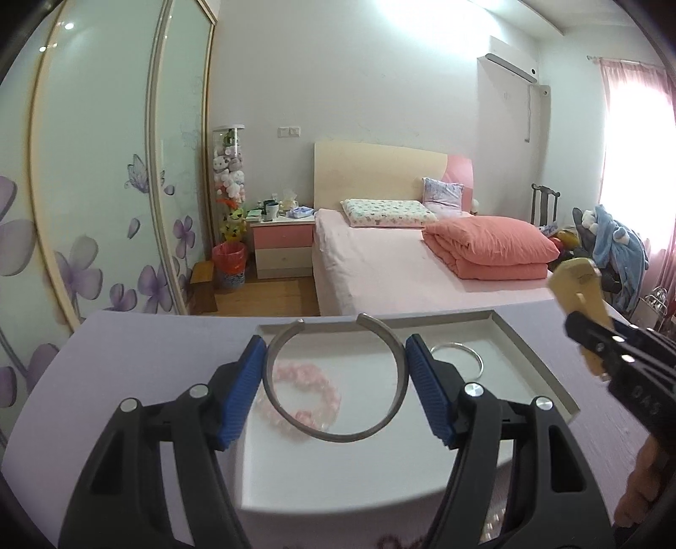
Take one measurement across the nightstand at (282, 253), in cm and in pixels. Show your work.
Actual size ~ 46.1 cm
Opposite edges: (281, 216), (284, 277)
Apparent size = sqrt((284 - 281)**2 + (277 - 216)**2) = 61 px
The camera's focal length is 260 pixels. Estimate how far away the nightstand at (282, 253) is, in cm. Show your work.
Depth = focal length * actual size / apparent size = 260 * 46.1 / 61 = 196.5 cm
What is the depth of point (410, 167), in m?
2.018
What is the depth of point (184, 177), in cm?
141.4
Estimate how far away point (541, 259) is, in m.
1.088
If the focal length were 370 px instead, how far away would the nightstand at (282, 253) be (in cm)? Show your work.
Depth = focal length * actual size / apparent size = 370 * 46.1 / 61 = 279.6 cm
